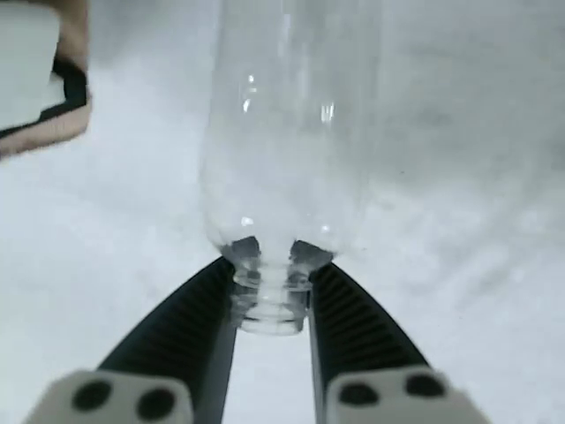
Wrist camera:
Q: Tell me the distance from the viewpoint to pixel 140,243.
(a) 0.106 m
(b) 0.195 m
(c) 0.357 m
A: (b) 0.195 m
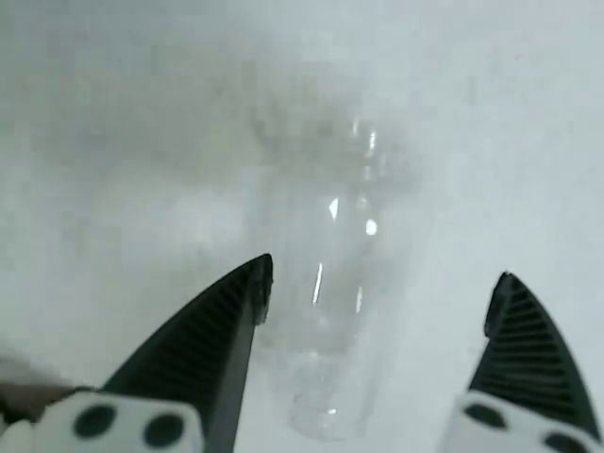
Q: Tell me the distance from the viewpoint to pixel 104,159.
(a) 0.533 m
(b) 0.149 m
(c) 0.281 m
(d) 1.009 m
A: (b) 0.149 m
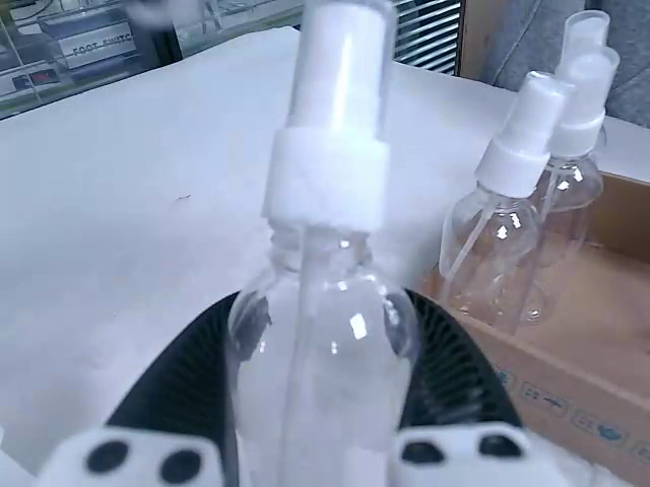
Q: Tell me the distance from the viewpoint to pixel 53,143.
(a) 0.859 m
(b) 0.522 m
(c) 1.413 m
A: (b) 0.522 m
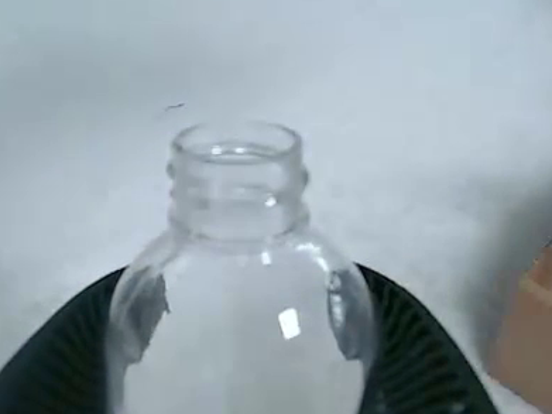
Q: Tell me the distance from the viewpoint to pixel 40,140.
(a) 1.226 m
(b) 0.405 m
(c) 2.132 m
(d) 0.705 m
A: (b) 0.405 m
